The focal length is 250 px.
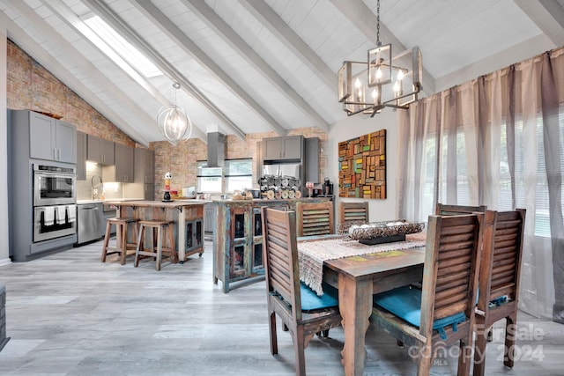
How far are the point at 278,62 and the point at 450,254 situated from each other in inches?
142

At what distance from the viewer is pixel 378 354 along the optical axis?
170 cm

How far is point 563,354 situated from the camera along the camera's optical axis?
1683mm

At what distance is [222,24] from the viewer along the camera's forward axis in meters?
3.38

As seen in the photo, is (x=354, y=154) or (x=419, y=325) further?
(x=354, y=154)

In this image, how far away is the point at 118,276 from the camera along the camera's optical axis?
3.14 meters

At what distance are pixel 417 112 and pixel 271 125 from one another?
290 cm

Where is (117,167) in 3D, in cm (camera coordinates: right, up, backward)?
(-397, 49, -607)

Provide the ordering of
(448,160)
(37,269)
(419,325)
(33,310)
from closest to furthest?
(419,325) < (33,310) < (448,160) < (37,269)

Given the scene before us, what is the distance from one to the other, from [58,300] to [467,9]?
15.4 feet

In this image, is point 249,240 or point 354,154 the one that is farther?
point 354,154

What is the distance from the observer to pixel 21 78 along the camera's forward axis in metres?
4.39

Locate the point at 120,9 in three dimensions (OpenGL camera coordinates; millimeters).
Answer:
(-2312, 2558, -3598)

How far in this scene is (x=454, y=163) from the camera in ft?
9.04

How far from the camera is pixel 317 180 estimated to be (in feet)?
17.0

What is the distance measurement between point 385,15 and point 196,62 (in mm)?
3088

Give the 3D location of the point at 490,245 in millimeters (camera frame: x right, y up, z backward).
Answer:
(1086, -299, -1312)

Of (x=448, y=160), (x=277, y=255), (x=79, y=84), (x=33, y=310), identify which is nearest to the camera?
(x=277, y=255)

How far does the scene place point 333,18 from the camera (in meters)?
2.91

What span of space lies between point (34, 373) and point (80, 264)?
250 centimetres

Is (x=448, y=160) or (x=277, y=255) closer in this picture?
(x=277, y=255)

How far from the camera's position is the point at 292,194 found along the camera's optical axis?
3137 millimetres

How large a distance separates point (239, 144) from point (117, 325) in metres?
4.75
